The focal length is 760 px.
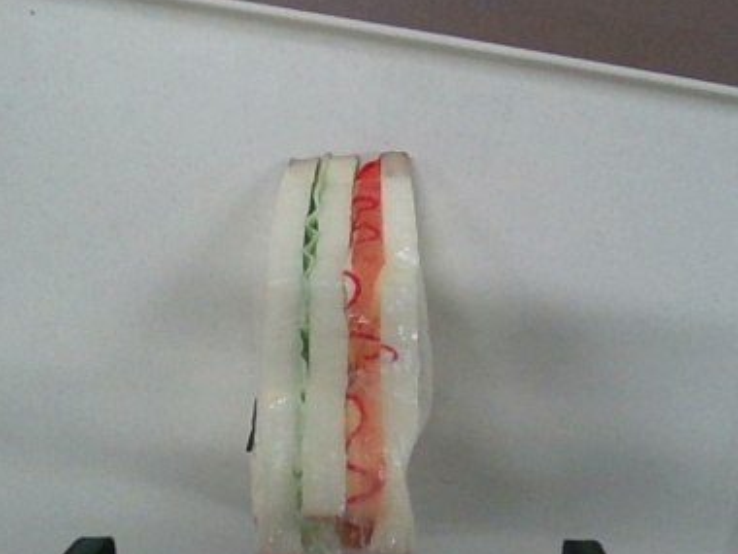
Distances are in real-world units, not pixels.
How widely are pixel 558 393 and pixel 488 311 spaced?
0.046 m

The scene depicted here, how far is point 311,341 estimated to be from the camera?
0.739ft

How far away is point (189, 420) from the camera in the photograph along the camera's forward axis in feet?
1.004

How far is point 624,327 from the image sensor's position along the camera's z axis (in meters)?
0.300

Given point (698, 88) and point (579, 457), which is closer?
point (698, 88)

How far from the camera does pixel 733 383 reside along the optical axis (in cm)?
30.4

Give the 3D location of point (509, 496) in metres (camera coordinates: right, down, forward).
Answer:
(0.060, 0.093, 0.313)

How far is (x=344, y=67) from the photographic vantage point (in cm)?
28.3

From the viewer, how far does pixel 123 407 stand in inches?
12.00

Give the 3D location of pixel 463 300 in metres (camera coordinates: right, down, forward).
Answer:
(0.038, 0.009, 0.298)

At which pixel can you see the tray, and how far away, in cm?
[28, 224], 29.2 cm

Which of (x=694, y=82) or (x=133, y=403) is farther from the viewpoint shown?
(x=133, y=403)

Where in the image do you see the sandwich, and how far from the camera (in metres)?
(344, 360), 0.222 metres

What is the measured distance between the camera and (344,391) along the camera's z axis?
219 millimetres

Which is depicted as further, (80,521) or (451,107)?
(80,521)

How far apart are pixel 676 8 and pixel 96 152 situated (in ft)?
0.733

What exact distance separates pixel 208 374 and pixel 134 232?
62mm

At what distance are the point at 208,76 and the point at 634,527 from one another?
0.253m

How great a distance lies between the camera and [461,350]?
301 millimetres
